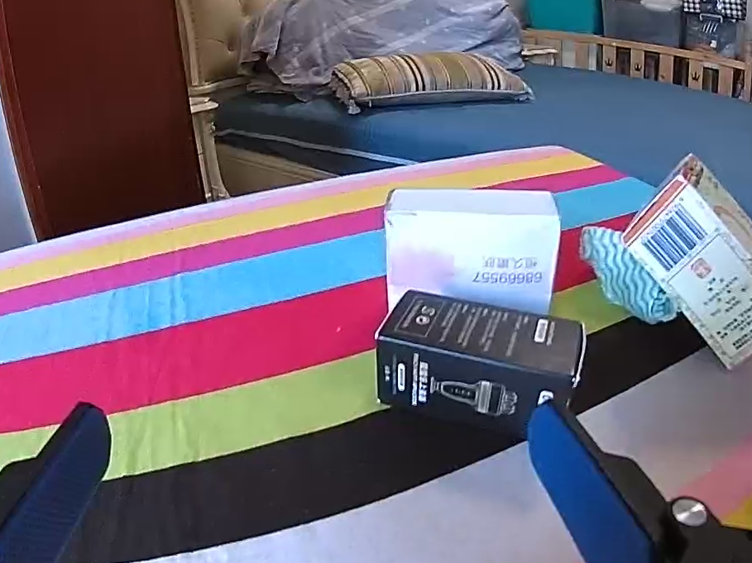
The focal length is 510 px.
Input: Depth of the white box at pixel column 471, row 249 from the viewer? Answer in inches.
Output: 9.9
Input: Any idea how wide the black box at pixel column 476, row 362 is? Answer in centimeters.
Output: 5.3
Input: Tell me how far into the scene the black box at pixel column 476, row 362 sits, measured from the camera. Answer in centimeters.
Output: 19.3
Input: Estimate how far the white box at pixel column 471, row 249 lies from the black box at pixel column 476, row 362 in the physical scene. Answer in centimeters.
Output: 7.6
